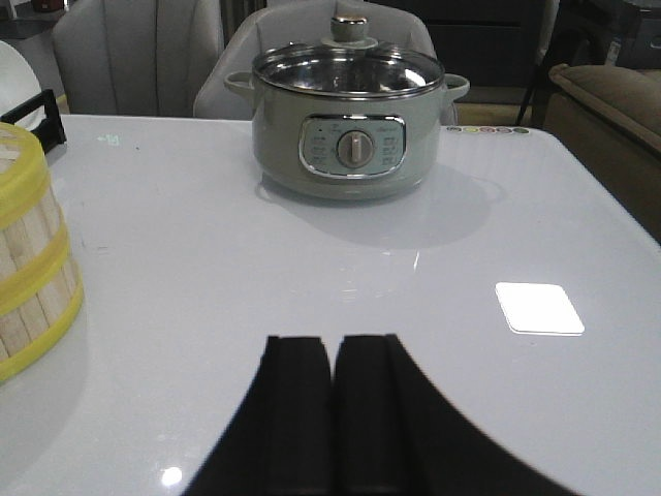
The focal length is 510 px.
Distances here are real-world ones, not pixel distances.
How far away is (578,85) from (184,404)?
1492mm

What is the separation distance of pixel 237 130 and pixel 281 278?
0.405 meters

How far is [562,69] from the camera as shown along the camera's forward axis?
1.576 m

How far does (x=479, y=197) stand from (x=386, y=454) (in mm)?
605

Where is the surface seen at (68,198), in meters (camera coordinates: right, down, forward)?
(-0.313, -0.045, 0.620)

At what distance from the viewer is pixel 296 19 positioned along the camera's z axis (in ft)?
3.145

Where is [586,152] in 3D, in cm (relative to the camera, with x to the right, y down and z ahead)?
(71.2, -23.0, 141.0)

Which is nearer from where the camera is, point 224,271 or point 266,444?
point 266,444

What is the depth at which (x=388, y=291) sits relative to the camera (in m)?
0.476

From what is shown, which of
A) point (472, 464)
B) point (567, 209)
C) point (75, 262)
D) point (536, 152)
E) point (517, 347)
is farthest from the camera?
point (536, 152)

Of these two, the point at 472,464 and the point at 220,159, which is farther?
the point at 220,159

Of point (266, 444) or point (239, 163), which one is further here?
point (239, 163)

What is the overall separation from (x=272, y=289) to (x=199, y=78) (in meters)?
1.026

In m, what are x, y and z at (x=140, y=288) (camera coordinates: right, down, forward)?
(-0.175, 0.049, 0.479)

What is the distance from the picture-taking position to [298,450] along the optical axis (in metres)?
0.085

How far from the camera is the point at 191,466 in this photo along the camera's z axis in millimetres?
329

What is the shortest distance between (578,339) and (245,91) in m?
0.444

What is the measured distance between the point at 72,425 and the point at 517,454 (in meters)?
0.301

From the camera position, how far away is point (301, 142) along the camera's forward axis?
1.859 ft

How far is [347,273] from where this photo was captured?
1.649 ft

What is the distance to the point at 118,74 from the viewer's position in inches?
56.93

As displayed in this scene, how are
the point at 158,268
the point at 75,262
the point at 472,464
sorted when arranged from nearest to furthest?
the point at 472,464, the point at 75,262, the point at 158,268

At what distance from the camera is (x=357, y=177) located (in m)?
0.573
